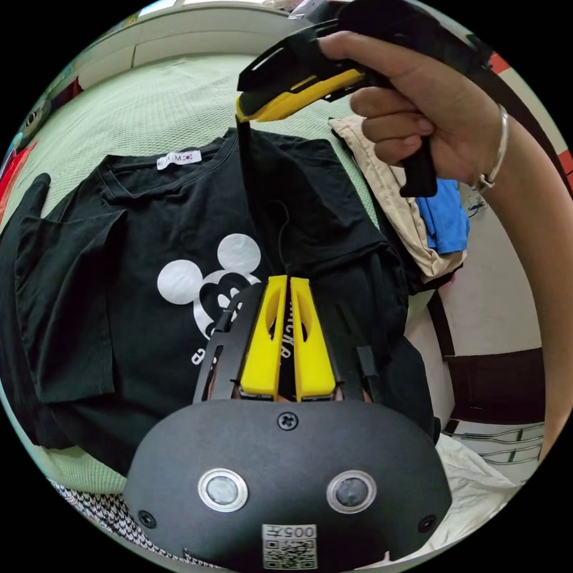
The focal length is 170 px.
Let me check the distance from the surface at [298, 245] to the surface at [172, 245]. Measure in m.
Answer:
approx. 0.163 m
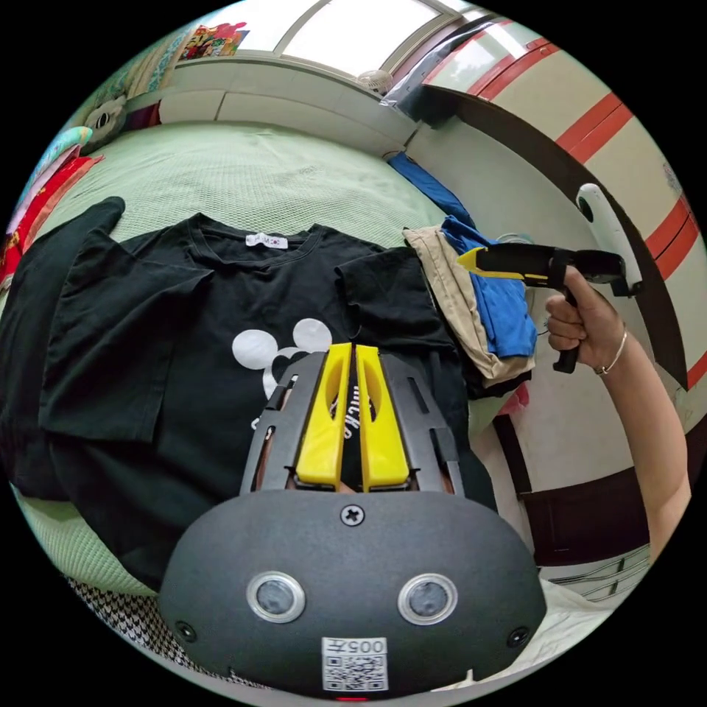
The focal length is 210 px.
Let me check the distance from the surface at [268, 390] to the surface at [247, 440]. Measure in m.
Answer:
approx. 0.059 m
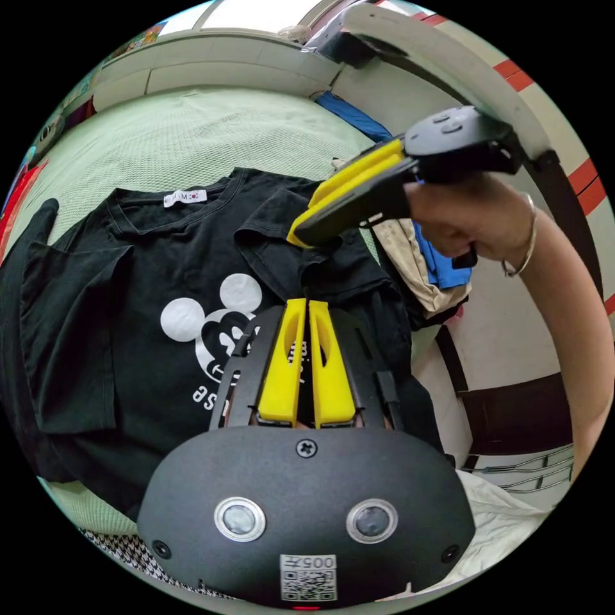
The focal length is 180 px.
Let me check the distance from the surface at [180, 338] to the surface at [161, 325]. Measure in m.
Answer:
approx. 0.029 m
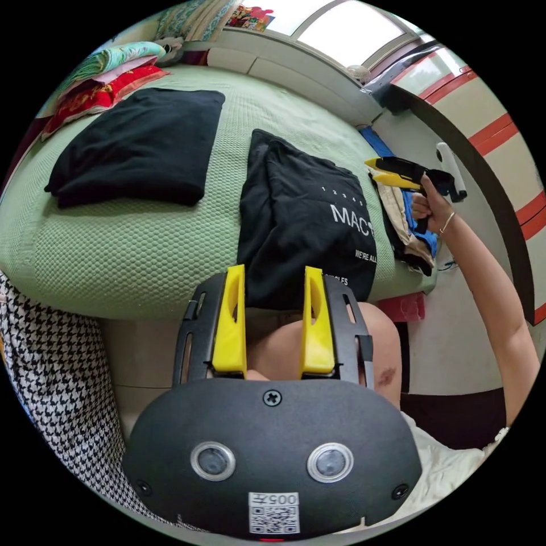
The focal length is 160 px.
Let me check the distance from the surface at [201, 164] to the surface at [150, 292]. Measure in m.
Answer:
approx. 0.207 m
